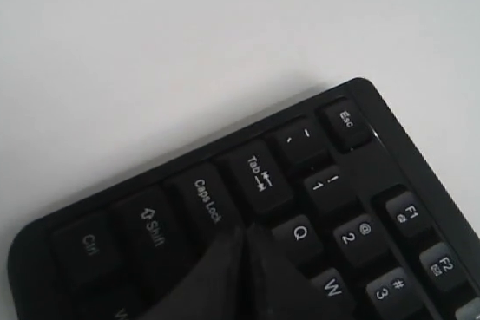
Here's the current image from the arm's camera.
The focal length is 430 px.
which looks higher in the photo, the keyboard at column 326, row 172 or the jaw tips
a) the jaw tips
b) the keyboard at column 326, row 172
b)
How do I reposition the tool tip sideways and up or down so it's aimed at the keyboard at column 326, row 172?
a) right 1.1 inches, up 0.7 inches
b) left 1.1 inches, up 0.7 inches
a)
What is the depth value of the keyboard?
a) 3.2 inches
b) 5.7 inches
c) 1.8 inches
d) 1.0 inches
b)
